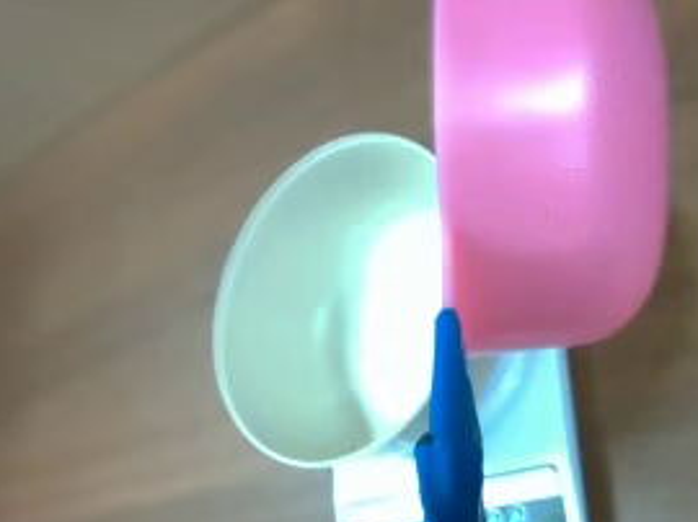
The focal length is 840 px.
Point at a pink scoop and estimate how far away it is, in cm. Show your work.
Position in the image: (549, 63)
Edges: (435, 139), (665, 139)
Size in the image = 665 - 435 = 230 px
True size ~ 3.3 cm
Distance from the camera = focal length * true size / size in the image = 840 * 3.3 / 230 = 12.1 cm
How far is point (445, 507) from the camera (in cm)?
8.2
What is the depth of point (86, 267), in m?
0.734
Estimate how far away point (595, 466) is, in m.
0.423
